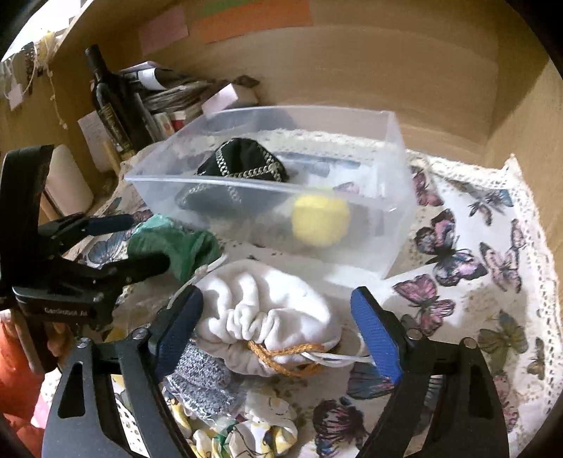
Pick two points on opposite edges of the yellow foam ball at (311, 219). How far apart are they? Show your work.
Physical size ≈ 3.7 cm
Endpoints: (292, 216), (348, 226)
Apparent size = sqrt((348 - 292)^2 + (226 - 216)^2) = 57 px
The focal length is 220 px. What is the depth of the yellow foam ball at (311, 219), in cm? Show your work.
Distance = focal length * physical size / apparent size = 220 * 3.7 / 57 = 14.3 cm
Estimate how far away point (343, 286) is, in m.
0.153
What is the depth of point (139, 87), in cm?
25.7
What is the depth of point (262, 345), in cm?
9.5
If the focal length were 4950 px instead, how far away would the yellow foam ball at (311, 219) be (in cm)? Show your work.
Distance = focal length * physical size / apparent size = 4950 * 3.7 / 57 = 321.3 cm
